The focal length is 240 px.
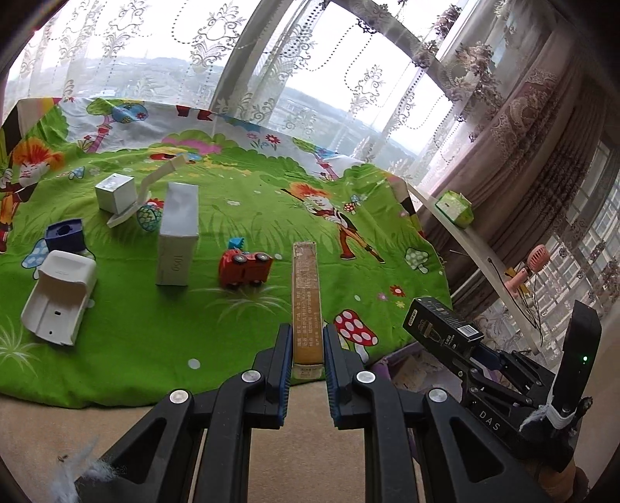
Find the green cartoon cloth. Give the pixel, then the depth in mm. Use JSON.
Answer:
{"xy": [240, 332], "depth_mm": 205}

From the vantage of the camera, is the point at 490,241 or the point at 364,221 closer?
the point at 364,221

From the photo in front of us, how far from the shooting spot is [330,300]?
0.291 m

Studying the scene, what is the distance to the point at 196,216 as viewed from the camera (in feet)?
0.643

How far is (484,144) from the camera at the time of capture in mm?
765

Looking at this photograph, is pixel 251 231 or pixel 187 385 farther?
pixel 251 231

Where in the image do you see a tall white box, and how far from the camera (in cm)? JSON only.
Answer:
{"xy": [178, 236], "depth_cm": 17.0}

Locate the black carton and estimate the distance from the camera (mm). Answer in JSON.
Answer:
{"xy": [442, 329], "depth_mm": 192}

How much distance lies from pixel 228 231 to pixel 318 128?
1.772 feet

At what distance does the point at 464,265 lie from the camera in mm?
1199

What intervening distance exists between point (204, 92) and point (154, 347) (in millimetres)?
625

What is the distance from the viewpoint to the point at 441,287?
45.8cm

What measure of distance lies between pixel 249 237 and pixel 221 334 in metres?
0.152

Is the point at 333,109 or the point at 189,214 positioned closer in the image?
the point at 189,214

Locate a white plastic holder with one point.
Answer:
(58, 298)

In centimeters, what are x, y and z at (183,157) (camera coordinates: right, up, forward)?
(-12.2, 9.4, 19.8)

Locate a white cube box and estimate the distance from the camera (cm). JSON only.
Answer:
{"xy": [114, 193], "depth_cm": 20.1}

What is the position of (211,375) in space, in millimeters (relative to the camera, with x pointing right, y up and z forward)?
(-79, -98, 161)

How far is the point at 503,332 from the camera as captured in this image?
1234mm

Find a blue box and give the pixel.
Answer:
(65, 234)

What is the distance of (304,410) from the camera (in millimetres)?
153

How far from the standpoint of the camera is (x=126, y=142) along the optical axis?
0.360 metres

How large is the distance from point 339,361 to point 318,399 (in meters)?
0.122
